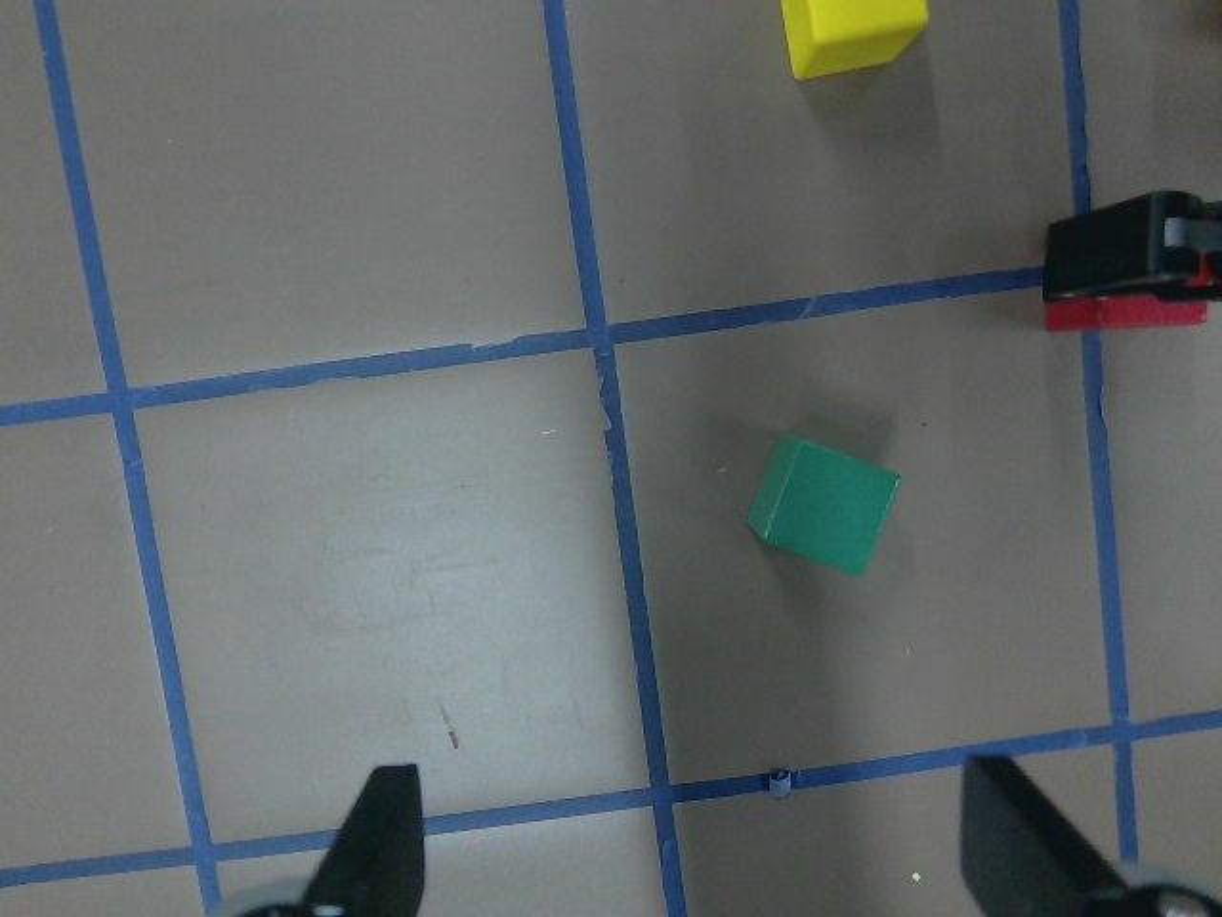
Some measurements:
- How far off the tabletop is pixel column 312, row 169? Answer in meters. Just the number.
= 0.000
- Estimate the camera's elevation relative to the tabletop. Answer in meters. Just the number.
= 0.438
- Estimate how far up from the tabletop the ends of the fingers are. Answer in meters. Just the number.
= 0.285
